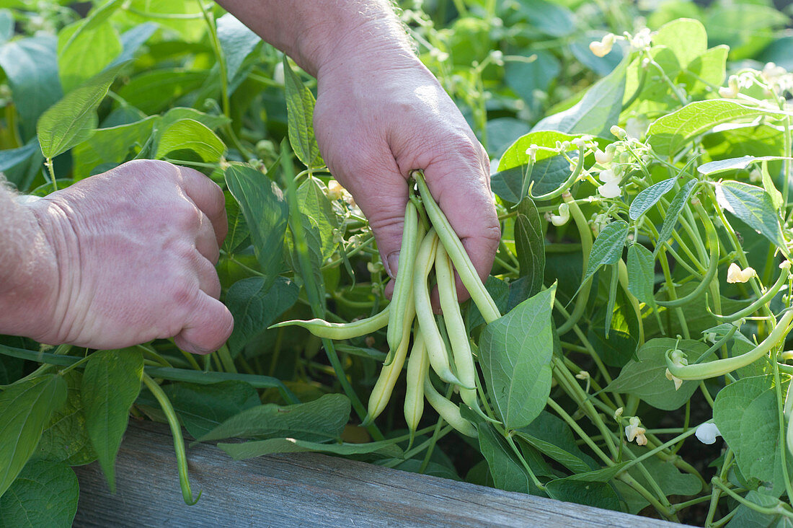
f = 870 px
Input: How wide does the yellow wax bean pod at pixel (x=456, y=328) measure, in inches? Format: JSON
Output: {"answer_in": 0.4}
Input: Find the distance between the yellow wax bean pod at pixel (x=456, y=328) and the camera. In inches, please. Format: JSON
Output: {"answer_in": 17.6}
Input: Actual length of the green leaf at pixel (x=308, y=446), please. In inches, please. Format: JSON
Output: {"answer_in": 3.8}
